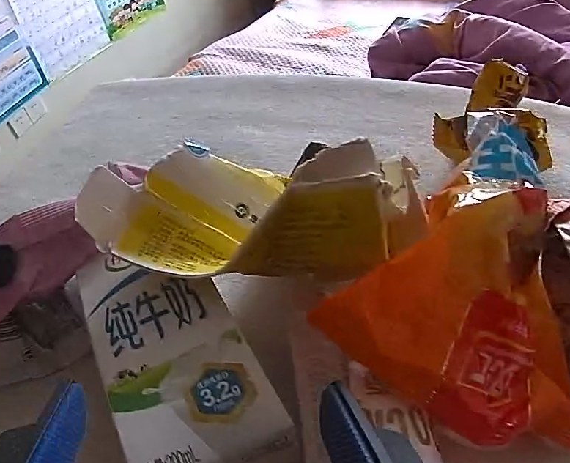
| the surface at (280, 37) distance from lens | 1238 millimetres |
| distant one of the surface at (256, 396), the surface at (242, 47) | the surface at (242, 47) |
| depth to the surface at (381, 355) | 123 millimetres |
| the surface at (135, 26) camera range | 1891 millimetres |
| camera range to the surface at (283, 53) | 1159 millimetres |
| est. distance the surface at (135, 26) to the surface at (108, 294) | 2089 millimetres |
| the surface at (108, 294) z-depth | 163 millimetres |
